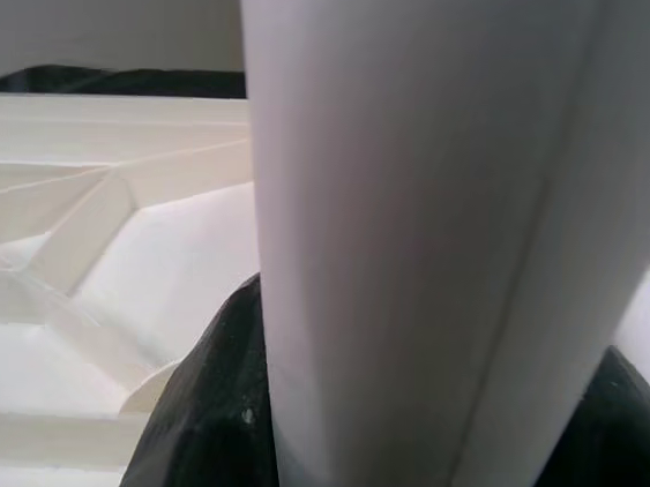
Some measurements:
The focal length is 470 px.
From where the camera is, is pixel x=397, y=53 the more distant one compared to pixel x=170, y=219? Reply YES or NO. NO
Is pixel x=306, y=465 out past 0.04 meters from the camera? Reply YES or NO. YES
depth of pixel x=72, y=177 0.259 meters
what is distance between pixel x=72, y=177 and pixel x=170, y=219 0.070 meters
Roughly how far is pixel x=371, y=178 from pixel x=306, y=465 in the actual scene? 0.037 meters
